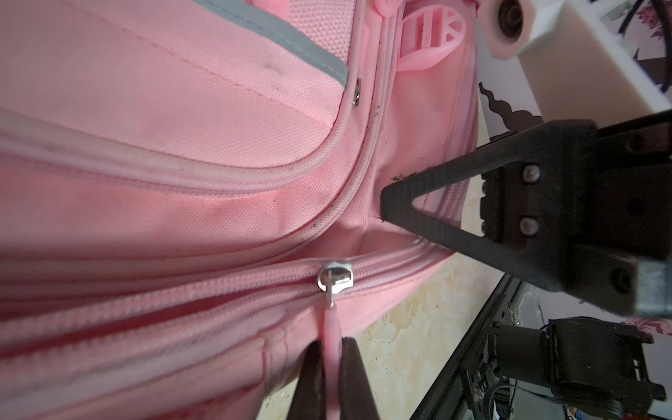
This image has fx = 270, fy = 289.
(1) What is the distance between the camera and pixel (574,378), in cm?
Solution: 29 cm.
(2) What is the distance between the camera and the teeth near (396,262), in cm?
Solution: 12 cm.
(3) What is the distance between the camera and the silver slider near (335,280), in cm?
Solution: 10 cm.
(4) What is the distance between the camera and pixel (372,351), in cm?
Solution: 23 cm.
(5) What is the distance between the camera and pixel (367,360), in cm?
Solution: 23 cm.
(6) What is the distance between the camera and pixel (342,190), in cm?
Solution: 12 cm.
